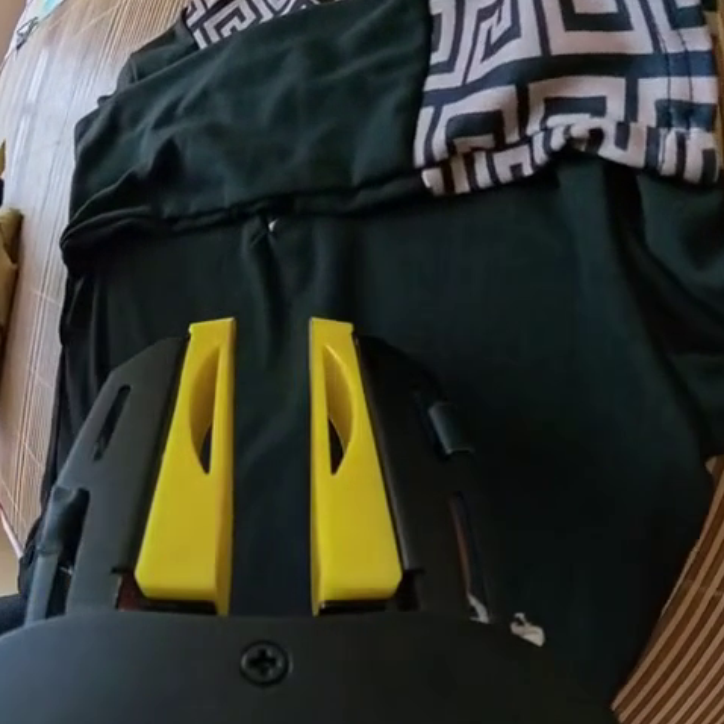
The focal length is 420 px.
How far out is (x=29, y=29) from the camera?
21.90 inches

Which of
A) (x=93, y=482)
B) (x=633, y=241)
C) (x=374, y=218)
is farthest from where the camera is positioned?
(x=374, y=218)

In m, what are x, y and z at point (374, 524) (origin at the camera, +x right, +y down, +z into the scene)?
(0.003, 0.028, 0.072)

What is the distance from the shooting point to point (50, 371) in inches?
14.23

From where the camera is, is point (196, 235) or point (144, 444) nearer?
point (144, 444)

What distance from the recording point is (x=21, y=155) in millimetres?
462

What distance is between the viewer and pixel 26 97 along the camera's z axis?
49.0 cm

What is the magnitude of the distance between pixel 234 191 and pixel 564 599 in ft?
0.839

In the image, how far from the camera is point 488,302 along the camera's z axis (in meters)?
0.169

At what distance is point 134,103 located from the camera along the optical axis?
0.891 ft

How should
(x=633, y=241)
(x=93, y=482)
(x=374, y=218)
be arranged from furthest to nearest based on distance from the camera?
(x=374, y=218) → (x=633, y=241) → (x=93, y=482)

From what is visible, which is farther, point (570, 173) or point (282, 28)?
point (282, 28)

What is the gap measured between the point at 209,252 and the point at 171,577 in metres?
0.223

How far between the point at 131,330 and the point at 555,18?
1.013 ft

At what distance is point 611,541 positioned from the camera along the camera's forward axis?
142 mm

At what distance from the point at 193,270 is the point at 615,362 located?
0.769 feet

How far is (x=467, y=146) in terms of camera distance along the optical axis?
0.518ft

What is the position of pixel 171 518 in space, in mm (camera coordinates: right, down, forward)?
(-31, 27, 65)

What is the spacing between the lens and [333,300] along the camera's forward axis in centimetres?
20.2

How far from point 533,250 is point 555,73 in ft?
0.217

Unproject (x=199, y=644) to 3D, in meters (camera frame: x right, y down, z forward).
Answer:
(-0.019, 0.037, 0.045)

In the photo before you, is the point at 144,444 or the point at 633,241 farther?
the point at 633,241

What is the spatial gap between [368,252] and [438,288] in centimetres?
3.8
